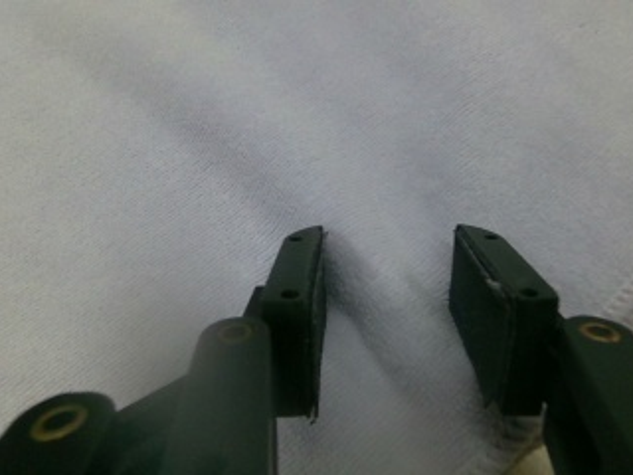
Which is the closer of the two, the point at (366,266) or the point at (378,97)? point at (366,266)
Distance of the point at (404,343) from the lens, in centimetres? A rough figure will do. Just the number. 11
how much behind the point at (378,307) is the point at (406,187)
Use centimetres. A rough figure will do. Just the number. 2
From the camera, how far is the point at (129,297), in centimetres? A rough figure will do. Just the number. 13
